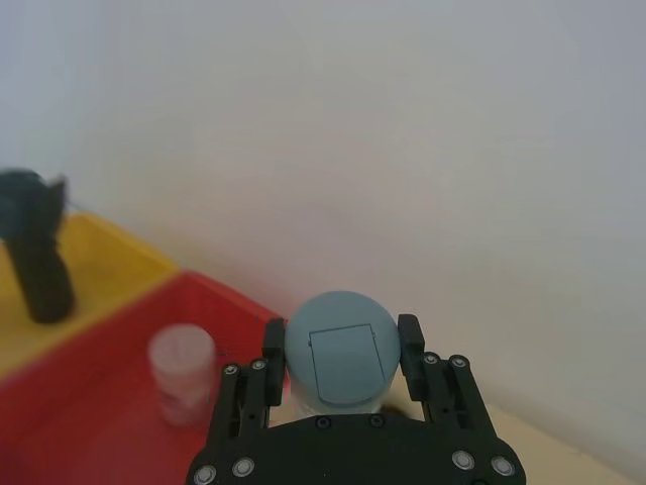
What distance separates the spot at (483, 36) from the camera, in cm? 25.3 cm.
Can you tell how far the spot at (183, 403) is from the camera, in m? 0.320 m.
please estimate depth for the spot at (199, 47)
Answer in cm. 37.4 cm.
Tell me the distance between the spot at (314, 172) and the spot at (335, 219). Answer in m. 0.048 m.
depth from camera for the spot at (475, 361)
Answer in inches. 14.0 in.
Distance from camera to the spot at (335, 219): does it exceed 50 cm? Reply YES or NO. NO.
